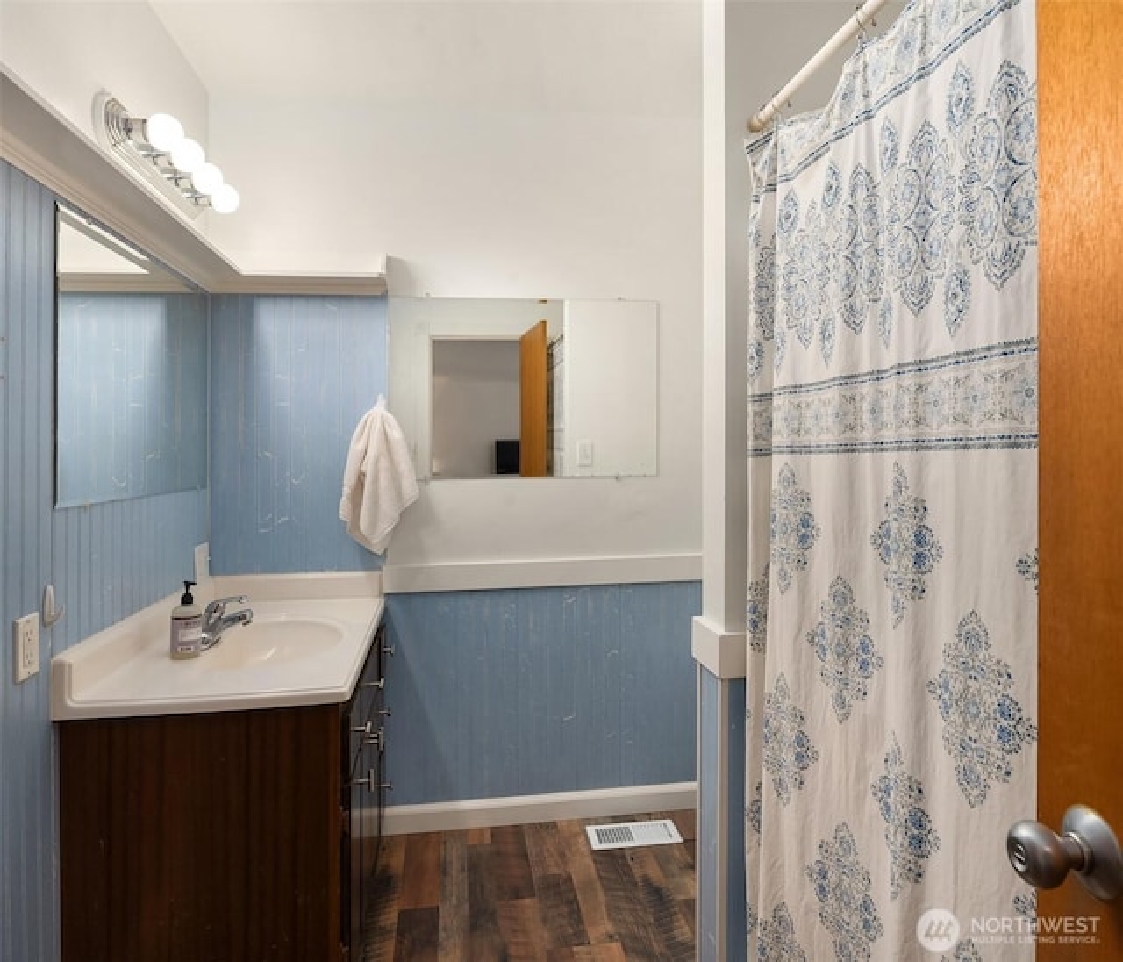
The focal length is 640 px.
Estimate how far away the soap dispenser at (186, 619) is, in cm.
166.2
